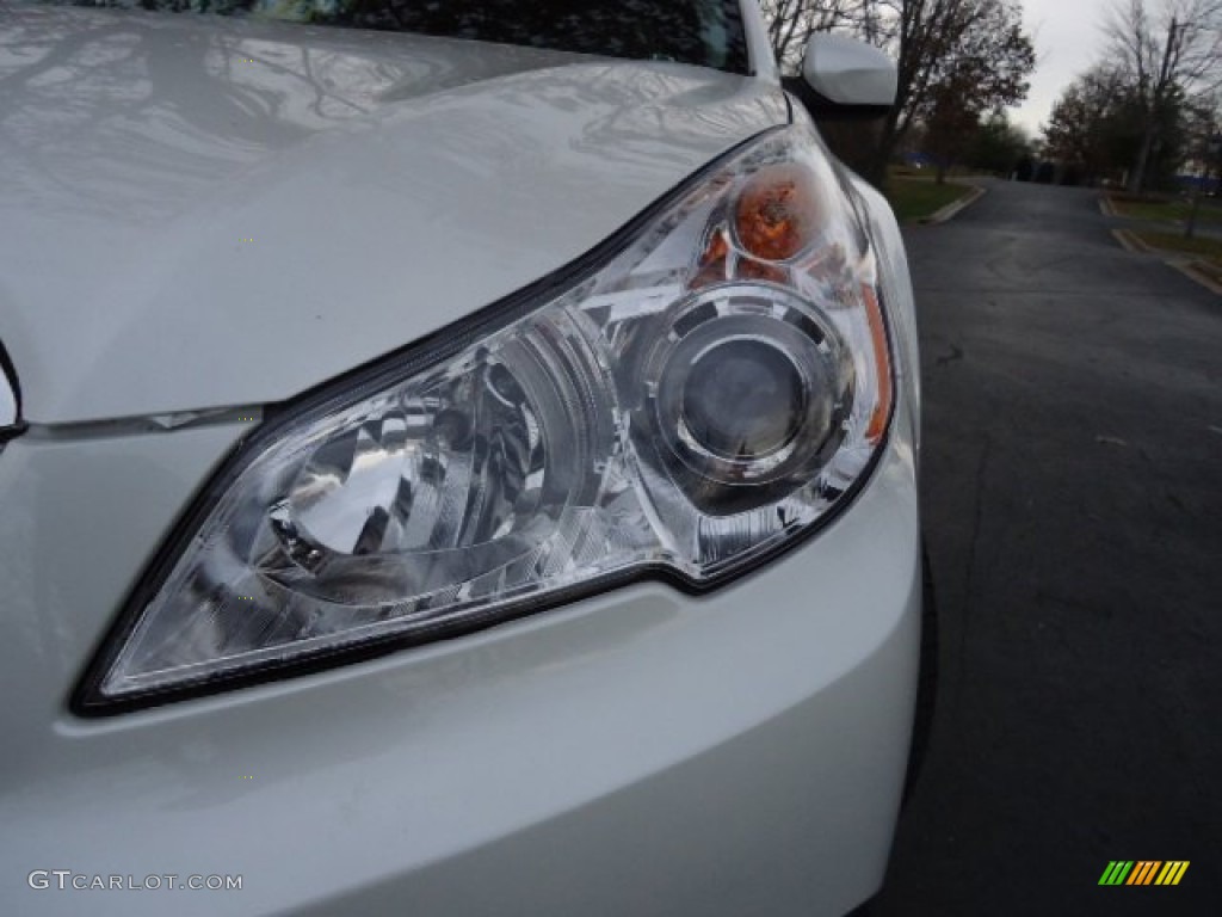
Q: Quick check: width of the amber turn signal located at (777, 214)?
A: Somewhere near 6.1 cm.
